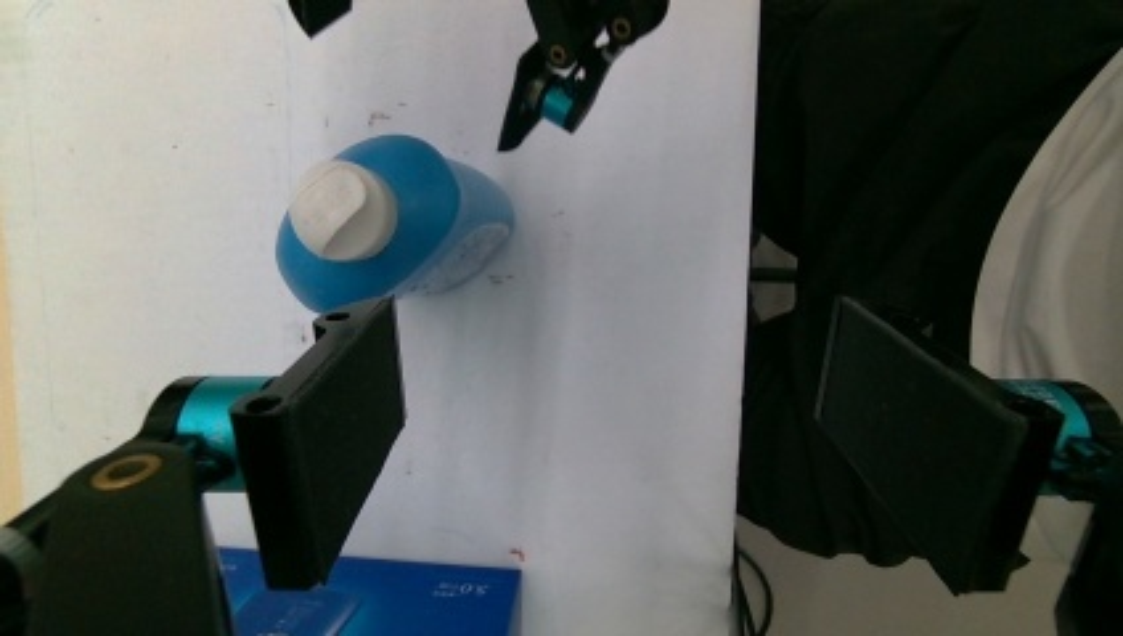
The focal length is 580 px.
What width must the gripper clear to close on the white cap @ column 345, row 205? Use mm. Maybe 33 mm.
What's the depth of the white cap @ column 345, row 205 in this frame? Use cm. Somewhere near 18.4 cm.
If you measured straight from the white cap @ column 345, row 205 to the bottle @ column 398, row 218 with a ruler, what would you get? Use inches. I'd say 0.8 in.
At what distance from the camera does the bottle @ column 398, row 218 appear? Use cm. That's 20.1 cm.
